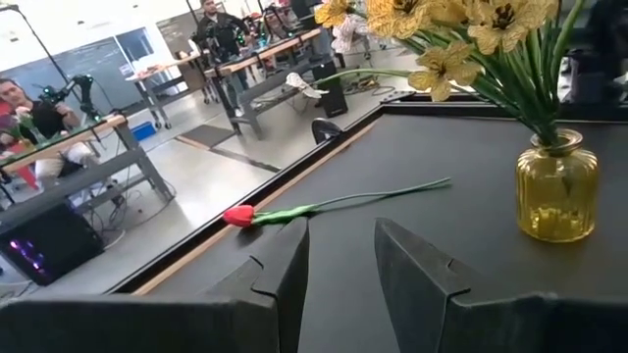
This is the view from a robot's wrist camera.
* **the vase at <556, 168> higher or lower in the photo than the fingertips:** higher
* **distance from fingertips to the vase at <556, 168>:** 9.6 inches
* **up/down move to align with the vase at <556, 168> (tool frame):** 1.0 inches down
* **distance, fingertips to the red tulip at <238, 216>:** 15.7 inches
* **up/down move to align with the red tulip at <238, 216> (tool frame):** 6.4 inches down
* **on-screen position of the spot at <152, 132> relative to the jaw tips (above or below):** above
